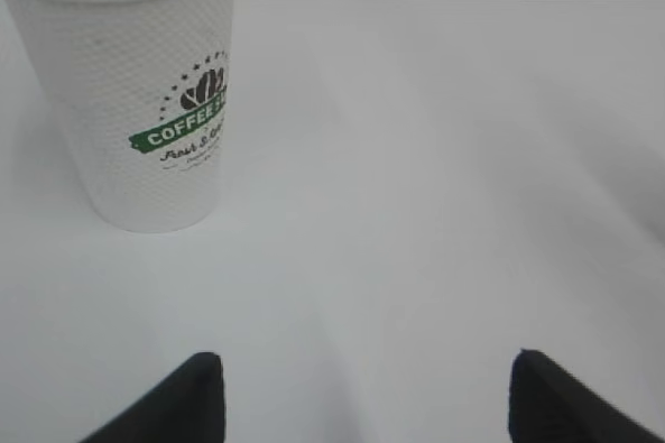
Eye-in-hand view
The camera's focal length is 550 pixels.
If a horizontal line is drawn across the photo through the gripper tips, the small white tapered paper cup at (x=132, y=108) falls above it.
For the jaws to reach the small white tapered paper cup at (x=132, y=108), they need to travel 0.08 metres to the left, 0.05 metres up and 0.10 metres forward.
